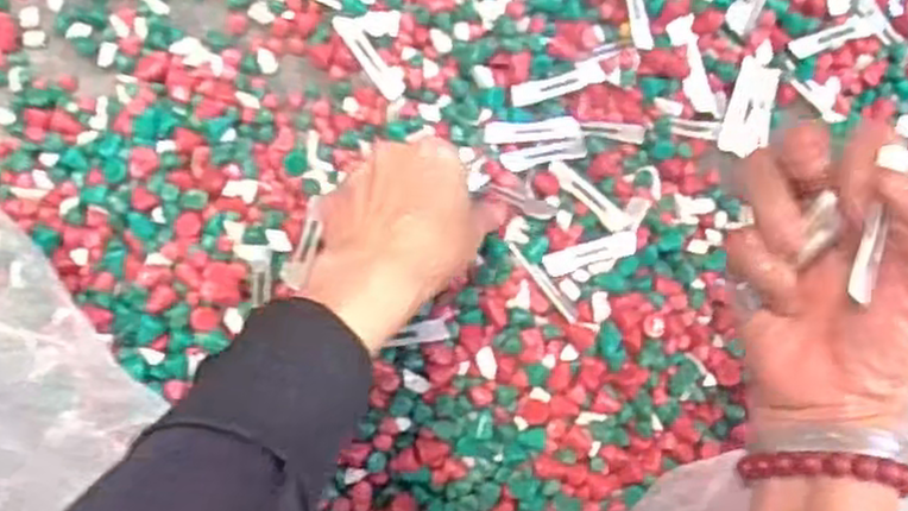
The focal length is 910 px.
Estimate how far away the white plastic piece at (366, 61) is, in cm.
53.1
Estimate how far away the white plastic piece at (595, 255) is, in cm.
53.1
